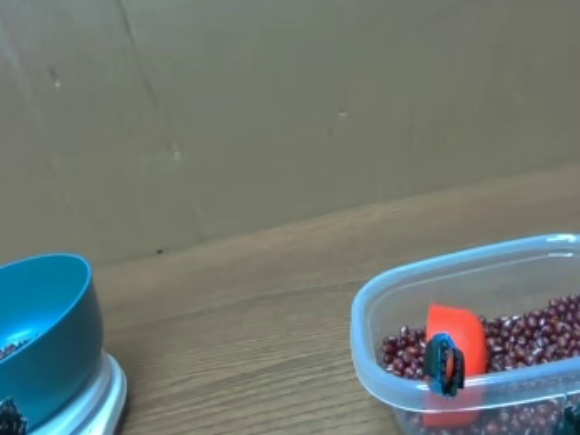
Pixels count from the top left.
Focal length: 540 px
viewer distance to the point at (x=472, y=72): 561mm
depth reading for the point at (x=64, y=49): 571mm
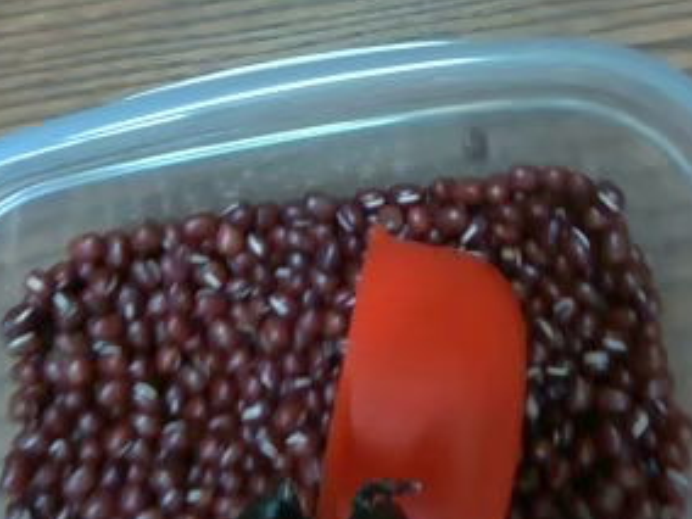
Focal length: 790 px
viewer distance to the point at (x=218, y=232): 169mm
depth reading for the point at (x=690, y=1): 201mm
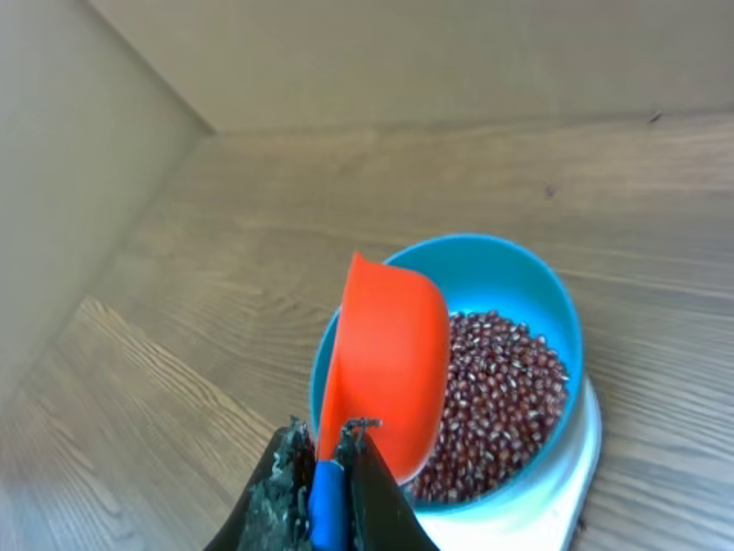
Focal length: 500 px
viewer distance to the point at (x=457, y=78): 496mm
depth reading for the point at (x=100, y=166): 861mm
